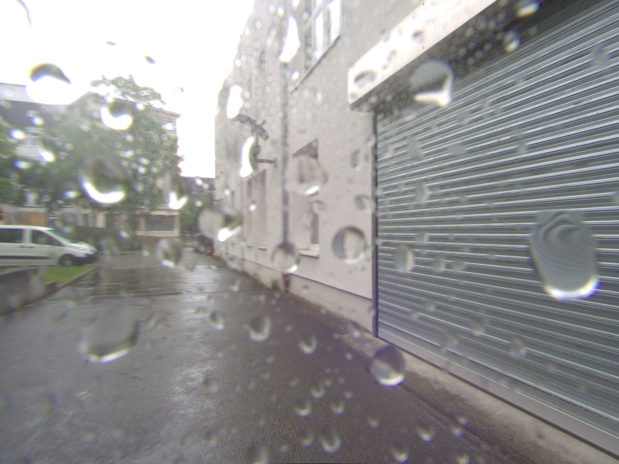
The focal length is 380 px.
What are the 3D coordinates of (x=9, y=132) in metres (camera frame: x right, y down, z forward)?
(-6.30, -2.00, 8.17)

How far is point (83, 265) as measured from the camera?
18.3 meters

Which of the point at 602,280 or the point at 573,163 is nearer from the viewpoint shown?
the point at 602,280

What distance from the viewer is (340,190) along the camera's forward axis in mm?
6631

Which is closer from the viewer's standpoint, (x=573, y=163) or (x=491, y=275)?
(x=573, y=163)

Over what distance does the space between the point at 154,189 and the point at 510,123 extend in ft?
110

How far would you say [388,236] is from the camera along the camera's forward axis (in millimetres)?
5193

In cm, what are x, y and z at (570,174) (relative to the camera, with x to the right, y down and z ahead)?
(194, -41, 279)

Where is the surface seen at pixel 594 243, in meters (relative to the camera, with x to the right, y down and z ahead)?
(2.02, 0.08, 2.64)

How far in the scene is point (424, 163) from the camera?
4394 mm

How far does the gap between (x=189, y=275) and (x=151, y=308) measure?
20.0 ft

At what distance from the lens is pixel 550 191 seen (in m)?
2.96

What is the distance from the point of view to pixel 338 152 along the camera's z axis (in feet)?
22.0

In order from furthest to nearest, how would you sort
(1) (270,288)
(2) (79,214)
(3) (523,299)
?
1. (2) (79,214)
2. (1) (270,288)
3. (3) (523,299)

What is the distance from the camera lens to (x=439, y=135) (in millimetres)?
4163

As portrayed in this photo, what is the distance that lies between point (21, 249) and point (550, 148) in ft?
63.0

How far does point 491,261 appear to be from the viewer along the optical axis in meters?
3.47

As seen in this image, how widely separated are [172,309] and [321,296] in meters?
3.07

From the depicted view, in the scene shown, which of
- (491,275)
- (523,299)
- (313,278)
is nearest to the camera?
(523,299)

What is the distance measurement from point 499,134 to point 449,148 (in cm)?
66

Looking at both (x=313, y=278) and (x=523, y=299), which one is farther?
(x=313, y=278)

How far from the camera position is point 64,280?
39.9 feet

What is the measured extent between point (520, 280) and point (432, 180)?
1492 mm
